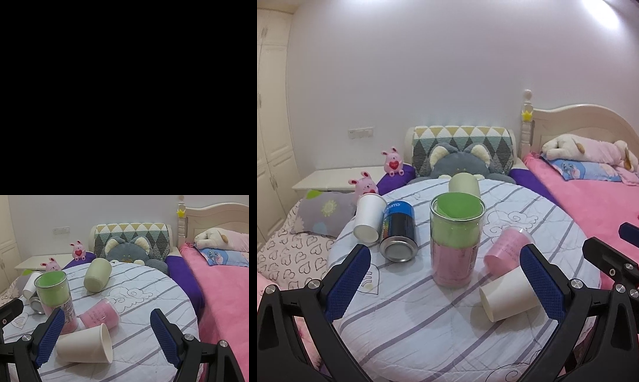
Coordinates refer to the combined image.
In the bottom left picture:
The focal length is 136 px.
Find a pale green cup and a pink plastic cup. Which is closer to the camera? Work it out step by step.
Pale green cup: at (97, 275), depth ≈ 39.8 cm
Pink plastic cup: at (100, 315), depth ≈ 25.6 cm
Compare the depths: 25.6 < 39.8
Closer: pink plastic cup
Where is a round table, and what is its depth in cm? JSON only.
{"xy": [153, 305], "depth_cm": 33.0}
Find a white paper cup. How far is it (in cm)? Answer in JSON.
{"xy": [85, 344], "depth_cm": 18.4}
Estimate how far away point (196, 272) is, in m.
0.724
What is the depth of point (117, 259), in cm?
101.8
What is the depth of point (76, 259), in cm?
106.4
